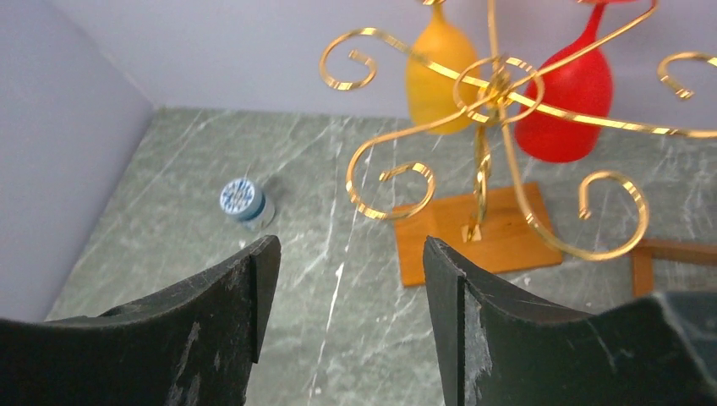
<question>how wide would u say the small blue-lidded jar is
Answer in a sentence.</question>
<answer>A gripper closing on the small blue-lidded jar needs an opening of about 0.060 m.</answer>
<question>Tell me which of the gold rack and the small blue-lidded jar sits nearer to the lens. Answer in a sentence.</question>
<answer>Of the gold rack and the small blue-lidded jar, nearest the camera position is the gold rack.</answer>
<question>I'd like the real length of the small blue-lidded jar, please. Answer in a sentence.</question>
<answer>Along its longest axis, the small blue-lidded jar measures 0.091 m.</answer>
